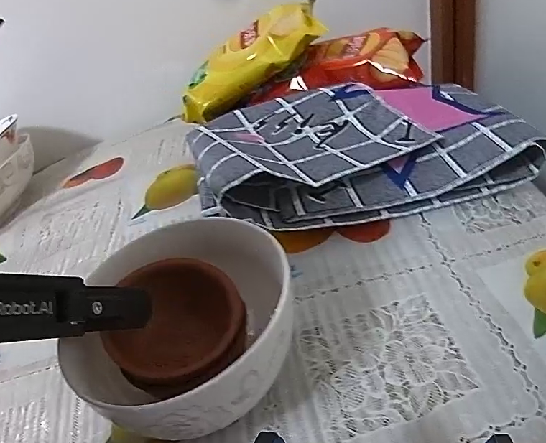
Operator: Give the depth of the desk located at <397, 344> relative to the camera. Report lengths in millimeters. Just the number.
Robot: 216
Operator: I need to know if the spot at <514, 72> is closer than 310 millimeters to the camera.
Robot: No
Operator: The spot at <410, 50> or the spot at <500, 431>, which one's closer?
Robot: spot at <500, 431>
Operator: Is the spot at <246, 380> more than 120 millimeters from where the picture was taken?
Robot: Yes
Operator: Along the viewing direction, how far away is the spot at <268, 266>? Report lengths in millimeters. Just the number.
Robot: 224
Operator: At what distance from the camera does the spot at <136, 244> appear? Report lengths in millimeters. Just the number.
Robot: 250
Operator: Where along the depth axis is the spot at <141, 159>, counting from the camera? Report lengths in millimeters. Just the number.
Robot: 512
